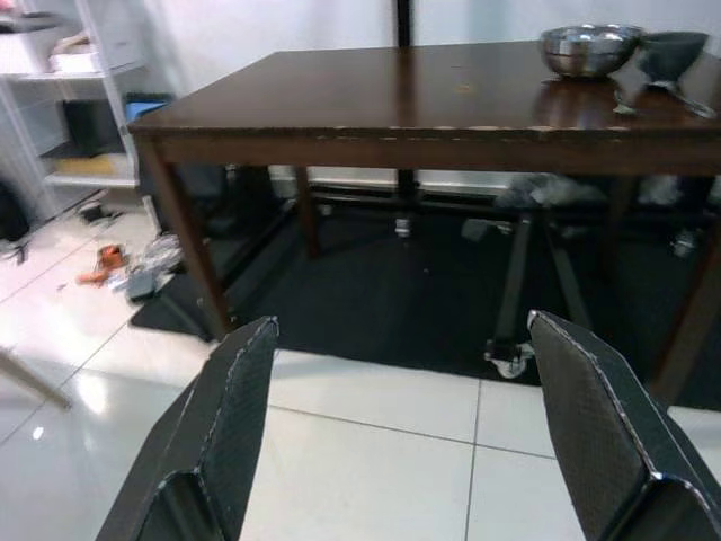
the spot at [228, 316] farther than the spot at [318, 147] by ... 32.0 centimeters
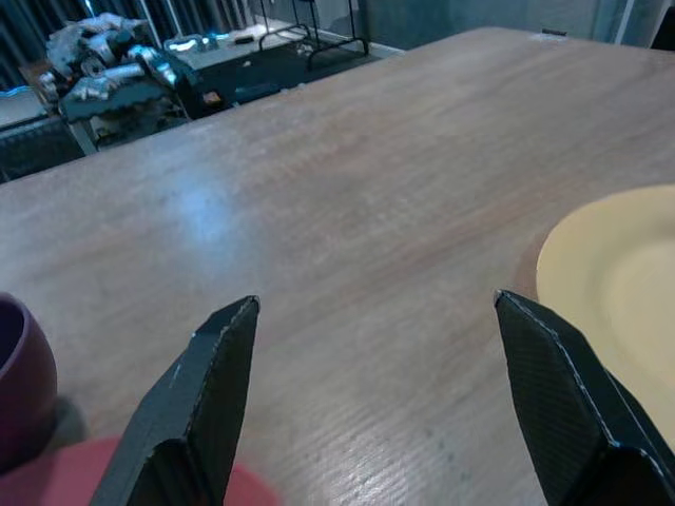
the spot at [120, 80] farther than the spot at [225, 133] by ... 107.3 centimeters
